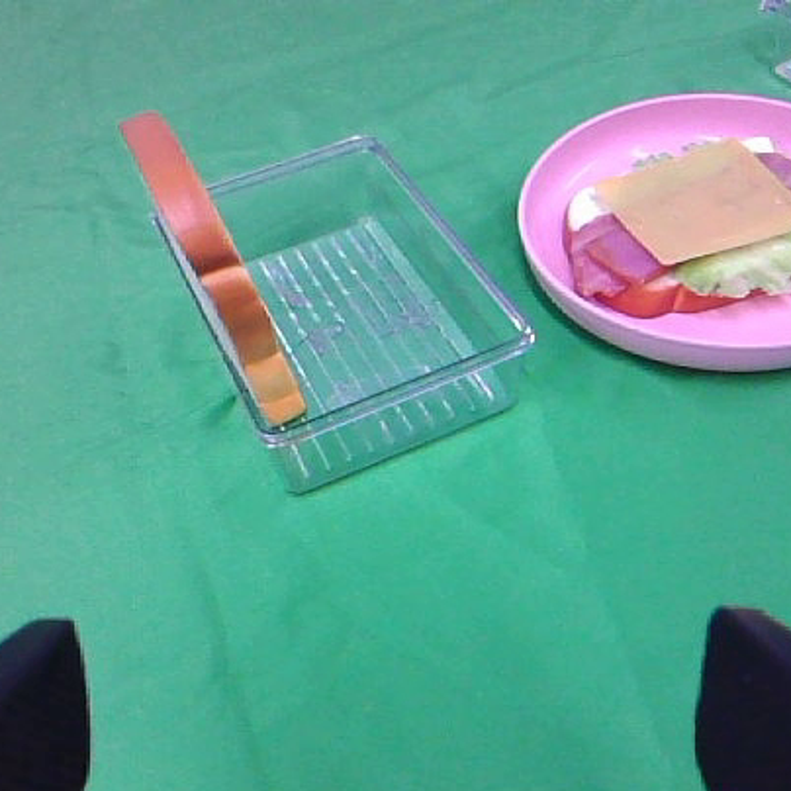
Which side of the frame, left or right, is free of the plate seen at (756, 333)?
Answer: left
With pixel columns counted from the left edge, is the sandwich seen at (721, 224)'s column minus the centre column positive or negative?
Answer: positive
